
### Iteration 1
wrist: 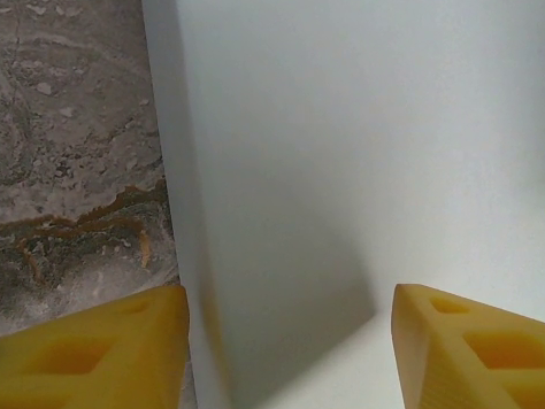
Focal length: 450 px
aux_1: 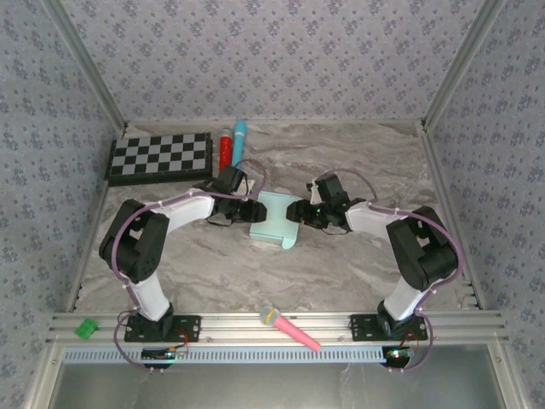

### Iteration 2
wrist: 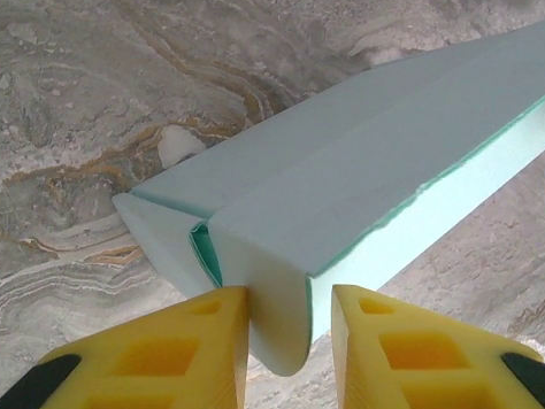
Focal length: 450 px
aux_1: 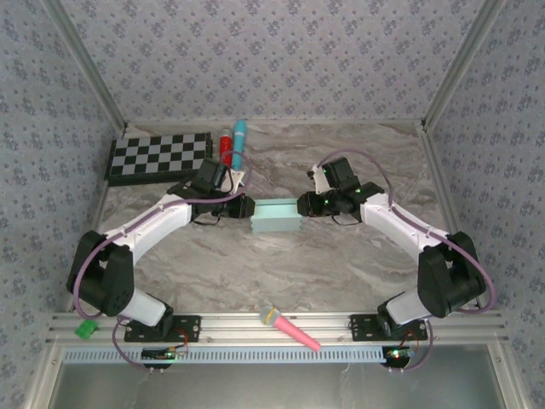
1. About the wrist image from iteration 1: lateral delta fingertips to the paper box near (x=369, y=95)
right: 16 millimetres
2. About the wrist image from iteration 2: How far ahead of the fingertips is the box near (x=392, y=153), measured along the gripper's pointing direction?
30 millimetres
